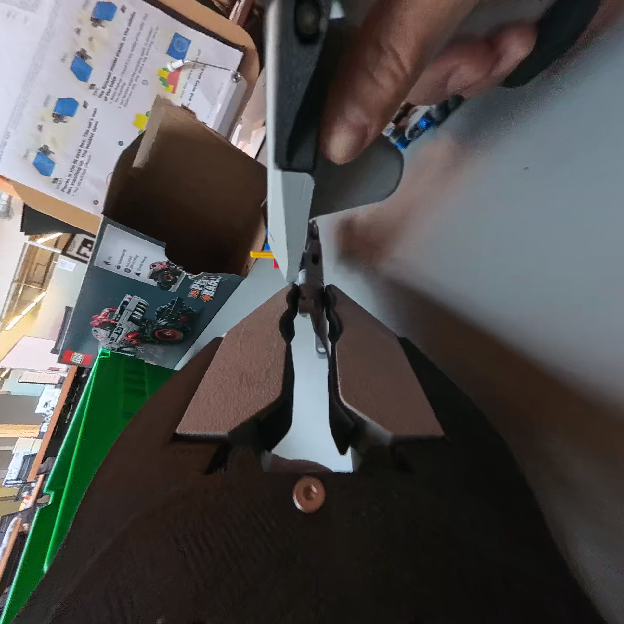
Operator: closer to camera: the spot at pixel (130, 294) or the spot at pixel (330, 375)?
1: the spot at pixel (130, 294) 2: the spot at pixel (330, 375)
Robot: 2
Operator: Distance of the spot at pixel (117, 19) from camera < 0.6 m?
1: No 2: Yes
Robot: 2
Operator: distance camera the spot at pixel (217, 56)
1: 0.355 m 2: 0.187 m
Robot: 1
